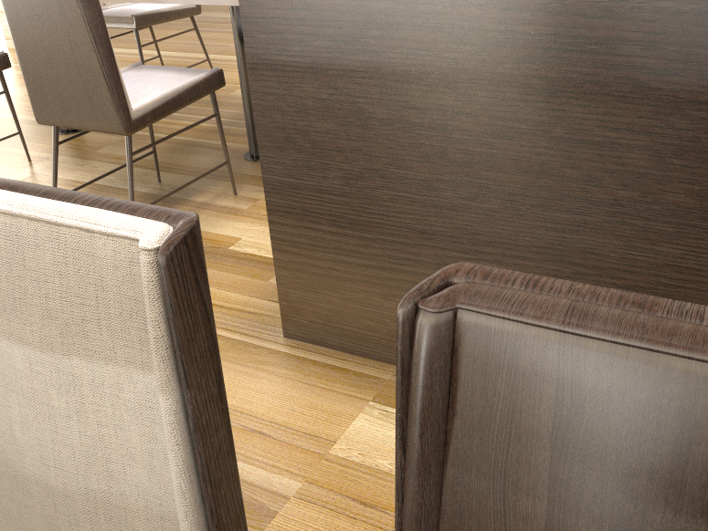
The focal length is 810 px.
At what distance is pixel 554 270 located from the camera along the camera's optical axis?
1663 millimetres

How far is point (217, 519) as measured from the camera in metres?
0.71

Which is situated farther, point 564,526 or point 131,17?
point 131,17

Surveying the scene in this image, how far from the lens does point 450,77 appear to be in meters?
1.58

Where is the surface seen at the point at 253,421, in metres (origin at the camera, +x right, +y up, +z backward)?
(-0.23, -0.35, -1.86)

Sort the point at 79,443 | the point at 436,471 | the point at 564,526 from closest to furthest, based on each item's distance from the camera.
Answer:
the point at 564,526, the point at 436,471, the point at 79,443

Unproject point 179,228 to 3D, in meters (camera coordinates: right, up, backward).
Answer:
(-0.14, 0.03, -0.63)

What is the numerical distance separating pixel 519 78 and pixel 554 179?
0.69ft

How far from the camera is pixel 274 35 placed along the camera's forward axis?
68.6 inches

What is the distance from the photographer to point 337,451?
5.75 ft

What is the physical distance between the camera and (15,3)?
2417mm

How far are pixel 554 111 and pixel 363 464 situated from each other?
0.81m

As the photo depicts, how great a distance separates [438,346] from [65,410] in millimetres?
391

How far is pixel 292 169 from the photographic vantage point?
6.19 ft

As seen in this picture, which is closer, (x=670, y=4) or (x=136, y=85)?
(x=670, y=4)

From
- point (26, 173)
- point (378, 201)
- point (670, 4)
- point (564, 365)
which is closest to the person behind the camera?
point (564, 365)

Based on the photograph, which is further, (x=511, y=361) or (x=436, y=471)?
(x=436, y=471)

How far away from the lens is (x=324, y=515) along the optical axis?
1596 millimetres

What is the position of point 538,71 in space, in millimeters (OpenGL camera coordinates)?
(345, 362, -1485)

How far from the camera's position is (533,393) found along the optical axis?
499 millimetres

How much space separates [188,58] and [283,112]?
11.7ft

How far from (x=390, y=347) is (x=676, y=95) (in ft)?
2.99

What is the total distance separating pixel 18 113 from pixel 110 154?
1.04 metres
